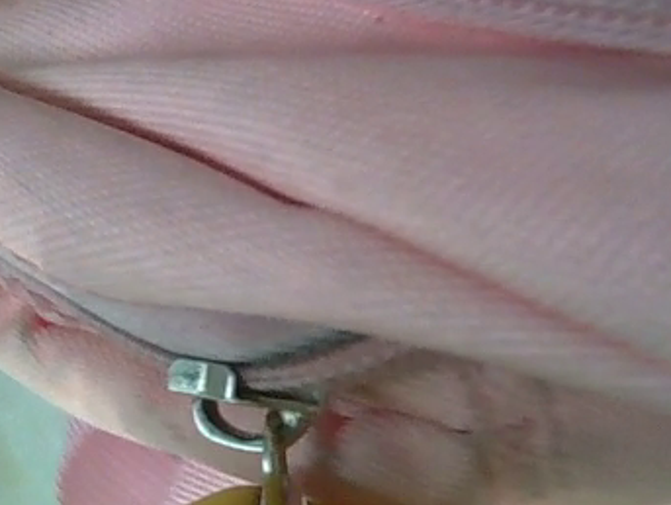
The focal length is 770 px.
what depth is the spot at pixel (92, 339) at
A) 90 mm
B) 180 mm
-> A) 90 mm
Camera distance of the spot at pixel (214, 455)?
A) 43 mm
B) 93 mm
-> B) 93 mm
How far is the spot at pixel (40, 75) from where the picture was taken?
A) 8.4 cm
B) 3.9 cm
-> A) 8.4 cm
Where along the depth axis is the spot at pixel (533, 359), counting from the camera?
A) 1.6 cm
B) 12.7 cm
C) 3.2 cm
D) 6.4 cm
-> D) 6.4 cm
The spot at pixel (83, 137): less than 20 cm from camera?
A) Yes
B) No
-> A) Yes
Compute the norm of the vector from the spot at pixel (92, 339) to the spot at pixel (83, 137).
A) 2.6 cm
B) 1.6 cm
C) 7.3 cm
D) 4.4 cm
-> A) 2.6 cm
